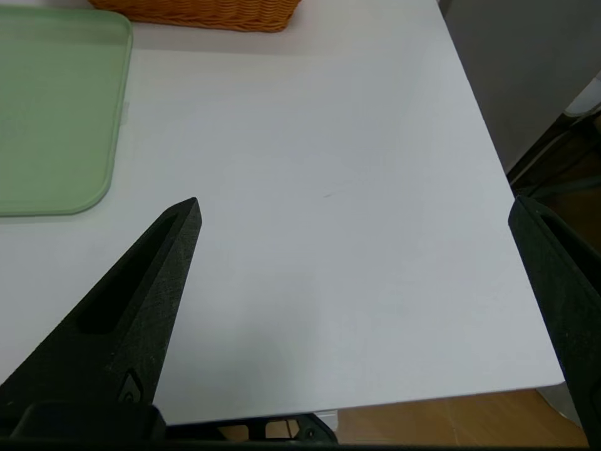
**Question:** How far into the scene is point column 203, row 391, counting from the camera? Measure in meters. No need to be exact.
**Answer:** The distance from the camera to point column 203, row 391 is 0.30 meters.

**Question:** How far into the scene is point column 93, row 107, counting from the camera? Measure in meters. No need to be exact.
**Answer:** The distance from the camera to point column 93, row 107 is 0.41 meters.

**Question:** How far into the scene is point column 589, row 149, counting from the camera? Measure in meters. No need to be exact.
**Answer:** The distance from the camera to point column 589, row 149 is 1.54 meters.

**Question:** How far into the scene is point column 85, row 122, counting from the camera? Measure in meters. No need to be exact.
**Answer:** The distance from the camera to point column 85, row 122 is 0.40 meters.

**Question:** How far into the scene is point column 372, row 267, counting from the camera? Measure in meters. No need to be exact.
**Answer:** The distance from the camera to point column 372, row 267 is 0.36 meters.

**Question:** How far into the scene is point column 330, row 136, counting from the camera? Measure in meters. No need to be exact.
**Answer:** The distance from the camera to point column 330, row 136 is 0.43 meters.

